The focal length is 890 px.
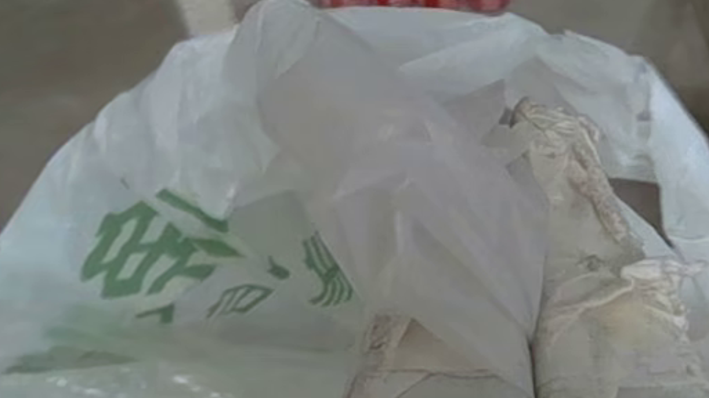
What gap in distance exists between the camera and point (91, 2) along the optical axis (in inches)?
54.45

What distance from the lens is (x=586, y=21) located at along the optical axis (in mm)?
1218

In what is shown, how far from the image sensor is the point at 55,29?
4.438 ft

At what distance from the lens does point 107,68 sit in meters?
1.275
